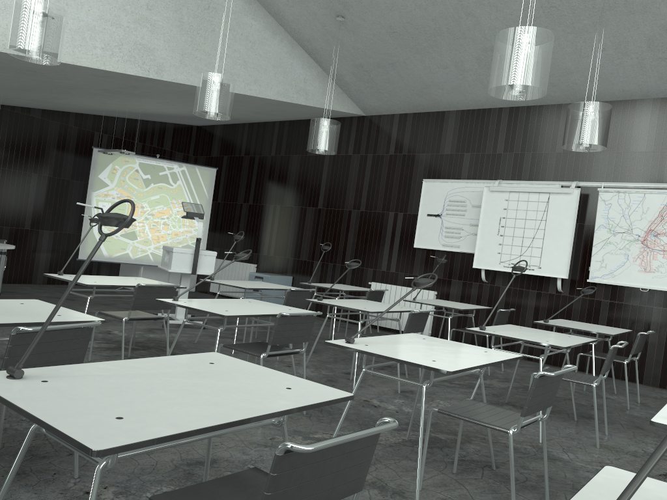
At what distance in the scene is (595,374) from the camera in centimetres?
676

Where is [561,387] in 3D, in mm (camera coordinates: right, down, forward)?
(2274, 1376, 5769)

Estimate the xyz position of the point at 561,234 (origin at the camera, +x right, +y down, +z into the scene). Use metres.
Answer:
(2.71, -0.18, 6.88)

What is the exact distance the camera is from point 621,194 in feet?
21.6

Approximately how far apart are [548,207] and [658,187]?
1.19m

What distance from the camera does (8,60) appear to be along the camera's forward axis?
17.1 feet

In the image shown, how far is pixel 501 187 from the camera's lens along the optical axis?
24.1 feet

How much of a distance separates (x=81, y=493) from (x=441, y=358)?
1.68 metres

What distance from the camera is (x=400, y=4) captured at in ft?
21.1

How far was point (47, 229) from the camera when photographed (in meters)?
9.32

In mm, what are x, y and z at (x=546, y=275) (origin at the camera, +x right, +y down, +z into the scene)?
(2557, 301, 6944)

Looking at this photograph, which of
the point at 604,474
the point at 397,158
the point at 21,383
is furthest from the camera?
the point at 397,158

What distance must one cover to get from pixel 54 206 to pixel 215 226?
279 centimetres

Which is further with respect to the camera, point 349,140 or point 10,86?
point 349,140

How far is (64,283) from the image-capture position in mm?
9656

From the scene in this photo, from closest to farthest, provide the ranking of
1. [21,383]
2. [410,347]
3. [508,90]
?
[21,383]
[410,347]
[508,90]

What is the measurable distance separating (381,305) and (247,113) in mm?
4990

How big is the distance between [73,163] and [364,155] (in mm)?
4819

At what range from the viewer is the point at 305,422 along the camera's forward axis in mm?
3690

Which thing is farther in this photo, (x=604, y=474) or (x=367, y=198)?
(x=367, y=198)

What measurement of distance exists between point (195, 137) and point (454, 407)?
974 centimetres

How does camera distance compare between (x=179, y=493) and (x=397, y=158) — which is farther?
(x=397, y=158)

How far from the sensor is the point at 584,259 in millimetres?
6910
